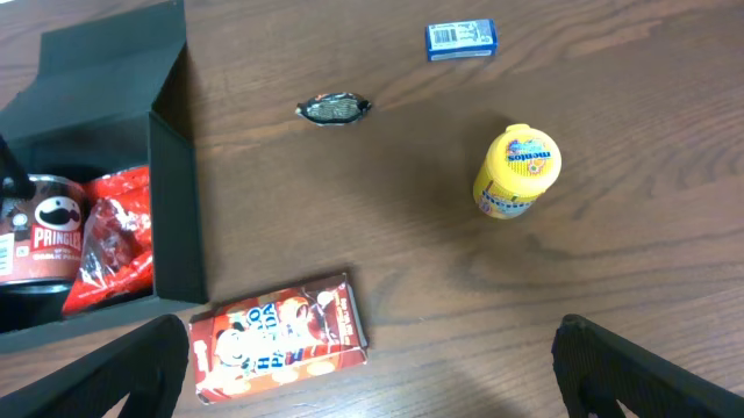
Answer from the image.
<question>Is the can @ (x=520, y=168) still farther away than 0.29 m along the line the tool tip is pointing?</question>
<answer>No</answer>
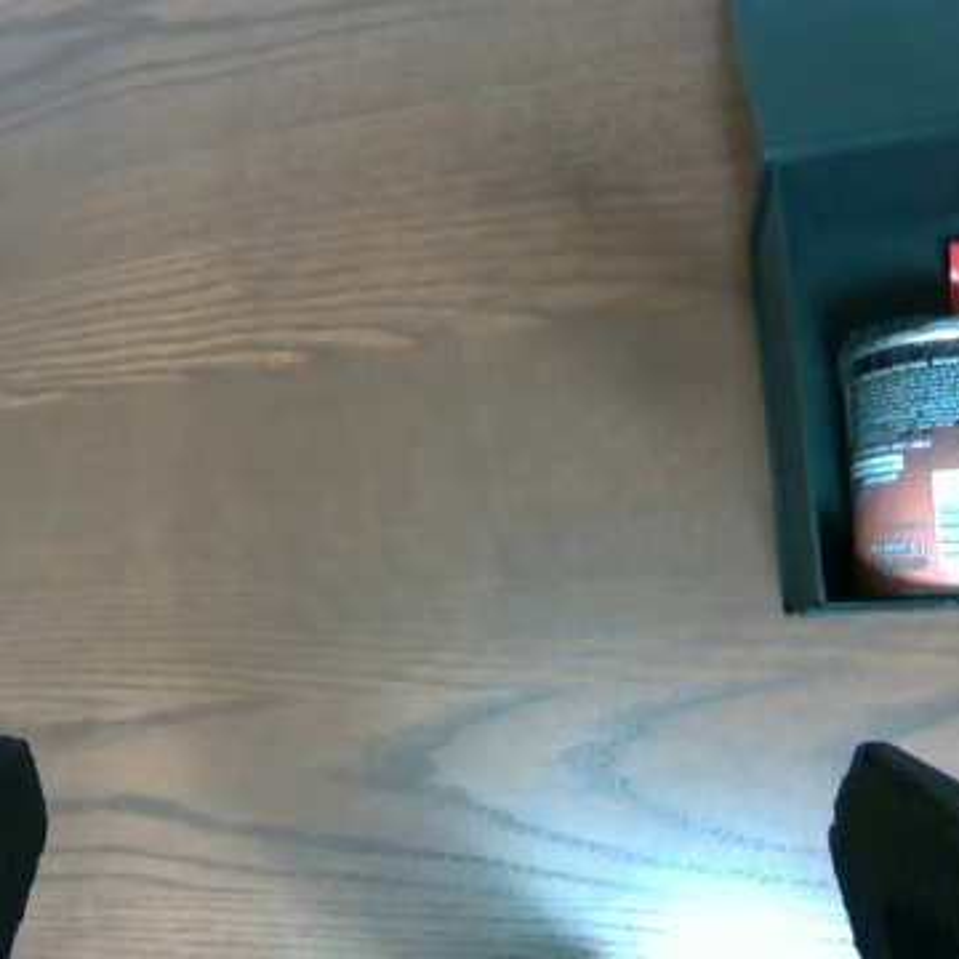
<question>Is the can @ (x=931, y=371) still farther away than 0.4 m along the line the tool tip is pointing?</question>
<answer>No</answer>
